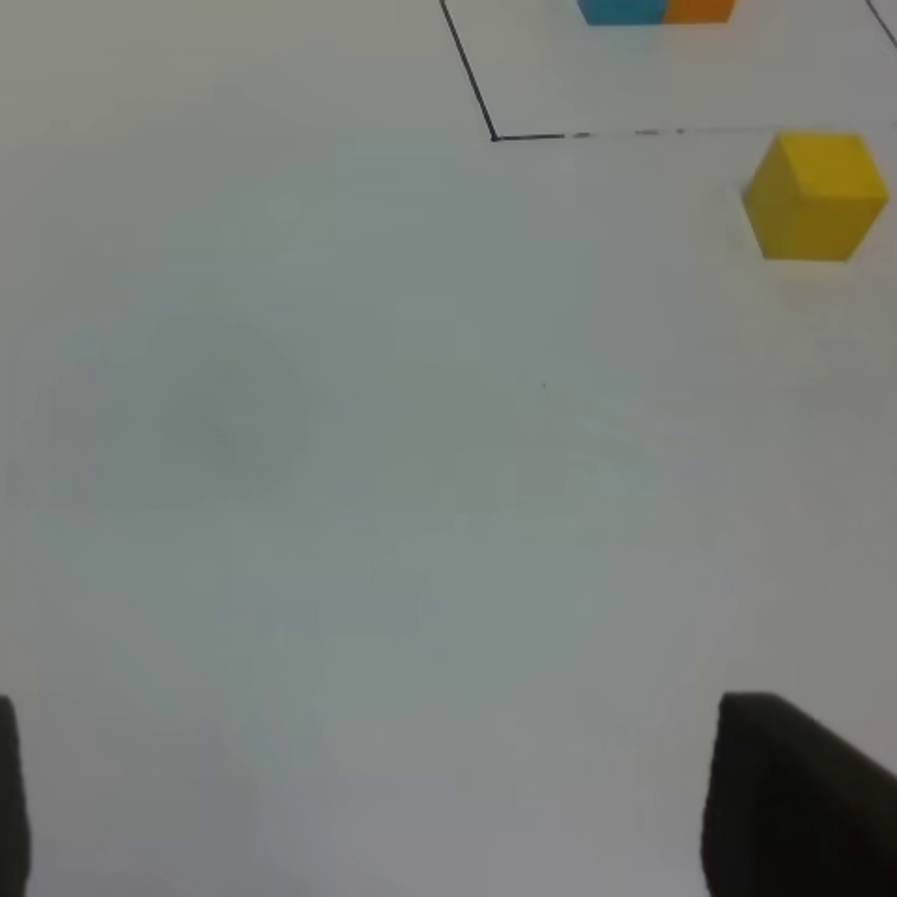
[request] Does the end effector need a leftward or rightward shift to align with the yellow cube?
[reply] Right
[request] Looking at this photo, what's the depth of the yellow cube? A rough figure will do. Write numbers in words.
[reply] Forty-eight centimetres
